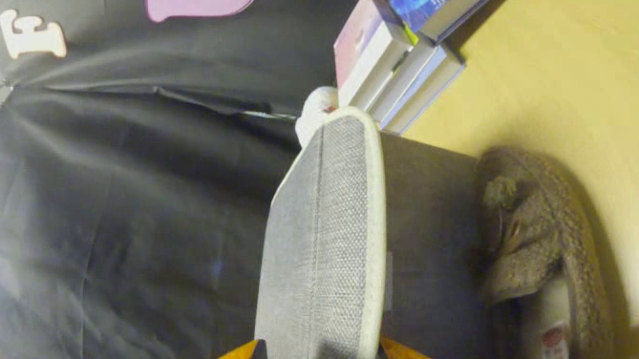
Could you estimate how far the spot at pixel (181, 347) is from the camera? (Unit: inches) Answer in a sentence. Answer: The range from the camera to the spot at pixel (181, 347) is 25.6 inches.
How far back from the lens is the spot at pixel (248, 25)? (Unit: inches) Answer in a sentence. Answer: In camera coordinates, the spot at pixel (248, 25) has a depth of 28.0 inches.
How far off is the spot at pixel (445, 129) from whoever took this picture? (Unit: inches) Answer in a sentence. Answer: From the viewpoint of this photo, the spot at pixel (445, 129) is 13.5 inches away.
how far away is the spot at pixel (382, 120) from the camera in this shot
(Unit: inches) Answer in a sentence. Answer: The spot at pixel (382, 120) is at a depth of 16.9 inches.
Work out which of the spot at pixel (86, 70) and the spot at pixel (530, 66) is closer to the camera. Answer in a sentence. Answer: Of the two, the spot at pixel (86, 70) and the spot at pixel (530, 66), the one nearest the camera is the spot at pixel (530, 66).
